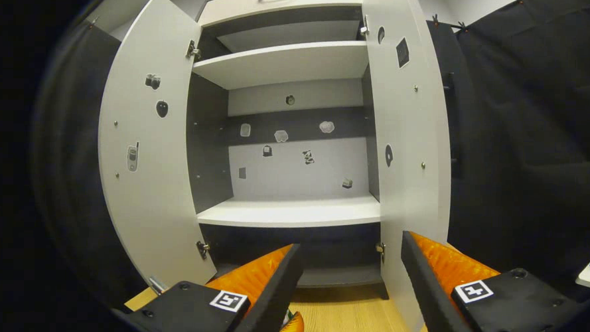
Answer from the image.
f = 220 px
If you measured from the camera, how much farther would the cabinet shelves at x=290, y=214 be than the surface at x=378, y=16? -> ~305 millimetres
